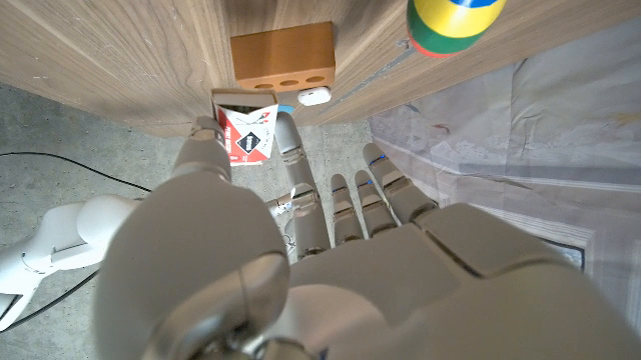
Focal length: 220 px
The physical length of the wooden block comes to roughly 4 inches.
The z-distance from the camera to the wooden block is 9 inches.
